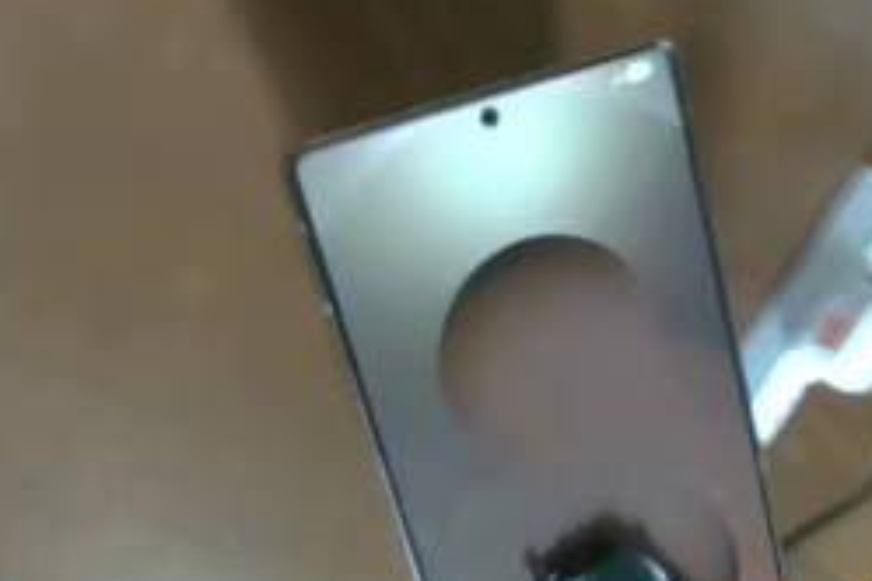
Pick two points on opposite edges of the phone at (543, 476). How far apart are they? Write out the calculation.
True span ≈ 7.4 cm
Endpoints: (397, 518), (748, 418)
Span in pixels = √((748 - 397)² + (518 - 418)²) = 365 px
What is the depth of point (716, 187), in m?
0.468
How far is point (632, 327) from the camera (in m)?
0.218
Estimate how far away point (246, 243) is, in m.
0.284
